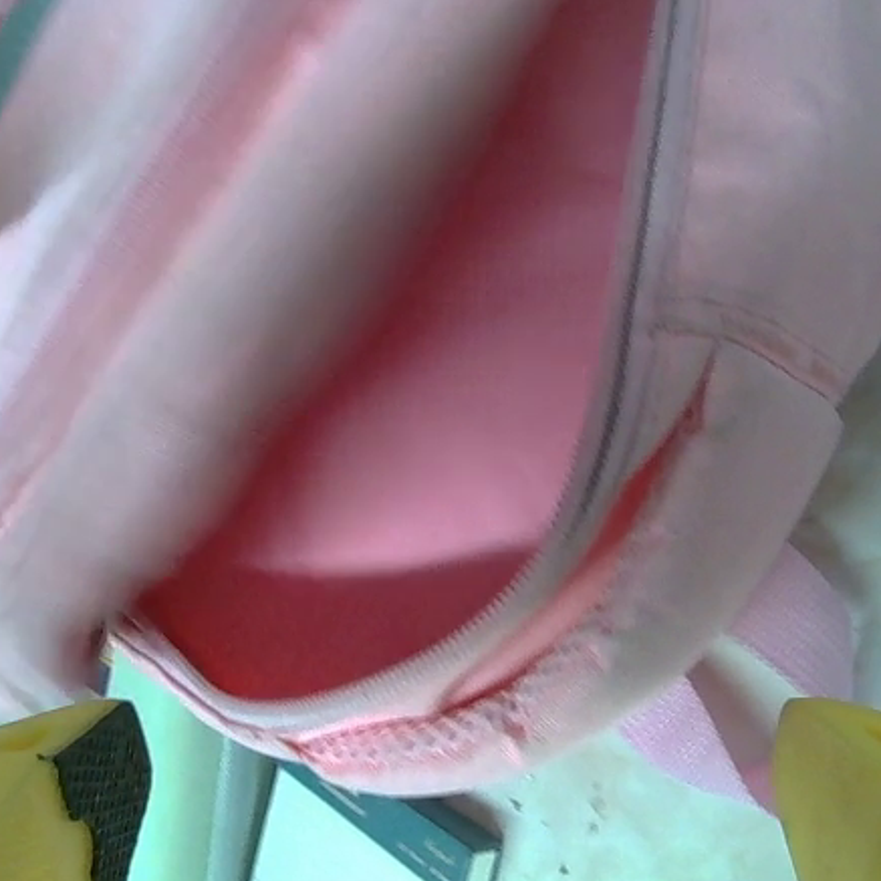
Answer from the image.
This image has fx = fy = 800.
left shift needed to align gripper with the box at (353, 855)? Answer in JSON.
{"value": true}
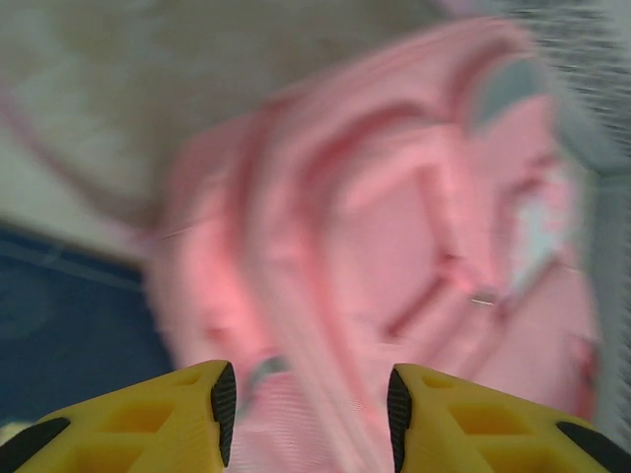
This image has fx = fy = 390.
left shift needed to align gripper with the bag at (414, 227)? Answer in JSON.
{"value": false}
